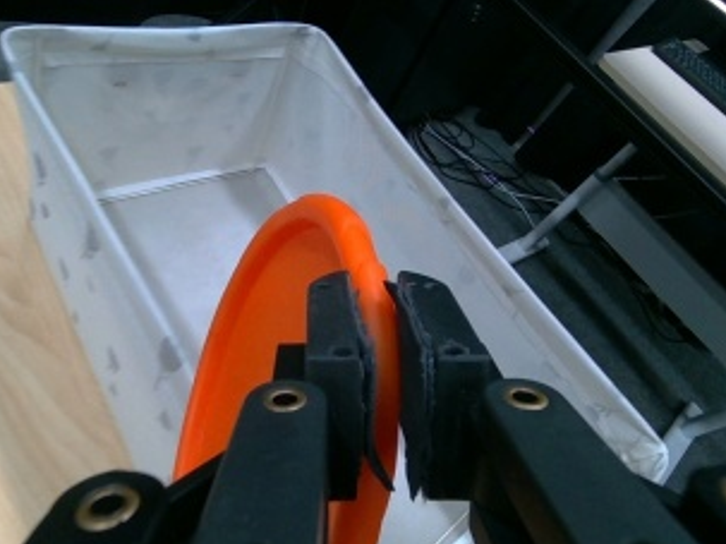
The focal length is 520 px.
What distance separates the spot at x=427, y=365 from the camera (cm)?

Around 8.1 centimetres

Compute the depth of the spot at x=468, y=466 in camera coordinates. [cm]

Around 8.1 centimetres

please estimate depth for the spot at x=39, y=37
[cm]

Around 36.0 centimetres

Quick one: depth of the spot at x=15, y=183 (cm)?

Around 48.1 centimetres

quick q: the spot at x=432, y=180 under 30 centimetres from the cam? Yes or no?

No

